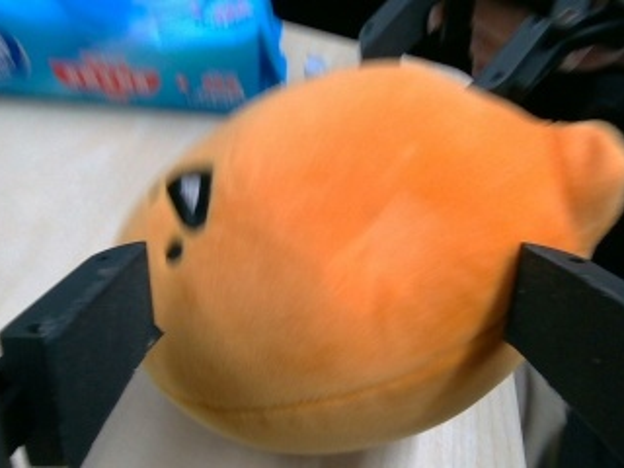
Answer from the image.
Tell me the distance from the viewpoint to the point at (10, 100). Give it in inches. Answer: 10.2 inches
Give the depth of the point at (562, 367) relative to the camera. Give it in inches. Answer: 3.2 inches
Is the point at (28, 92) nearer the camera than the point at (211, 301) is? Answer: no
